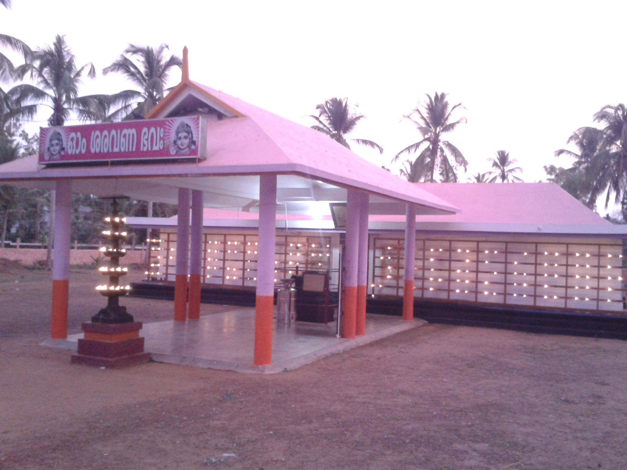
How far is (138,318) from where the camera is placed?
1586cm

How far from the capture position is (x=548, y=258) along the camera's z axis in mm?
17344

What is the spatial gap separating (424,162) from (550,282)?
60.9ft

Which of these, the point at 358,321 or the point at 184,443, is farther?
the point at 358,321

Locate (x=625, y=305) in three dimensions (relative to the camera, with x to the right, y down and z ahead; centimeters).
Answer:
(902, 204, 1658)

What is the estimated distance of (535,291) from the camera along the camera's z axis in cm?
1742

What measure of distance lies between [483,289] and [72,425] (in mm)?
14269

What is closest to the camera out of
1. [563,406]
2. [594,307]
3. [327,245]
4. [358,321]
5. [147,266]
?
[563,406]

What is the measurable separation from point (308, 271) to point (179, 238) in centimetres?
345

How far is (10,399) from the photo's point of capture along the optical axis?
24.5ft

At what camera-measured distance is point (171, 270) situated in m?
22.5

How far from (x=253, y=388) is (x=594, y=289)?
12.4 meters

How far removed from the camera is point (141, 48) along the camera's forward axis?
111 feet

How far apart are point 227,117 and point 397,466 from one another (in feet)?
25.3

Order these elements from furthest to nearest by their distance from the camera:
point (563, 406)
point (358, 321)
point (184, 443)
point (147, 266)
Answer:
point (147, 266) → point (358, 321) → point (563, 406) → point (184, 443)

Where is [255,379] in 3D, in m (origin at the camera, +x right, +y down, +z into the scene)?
(-0.90, 2.25, 8.91)

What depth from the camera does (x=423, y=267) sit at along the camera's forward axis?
1898 cm

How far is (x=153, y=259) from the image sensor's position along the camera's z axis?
2327cm

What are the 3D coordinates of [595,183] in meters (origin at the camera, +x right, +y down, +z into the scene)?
(16.38, -3.01, 33.19)

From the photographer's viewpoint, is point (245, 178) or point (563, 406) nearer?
point (563, 406)

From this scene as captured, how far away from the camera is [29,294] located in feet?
68.0

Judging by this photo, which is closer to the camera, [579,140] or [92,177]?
[92,177]

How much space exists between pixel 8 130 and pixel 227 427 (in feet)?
118
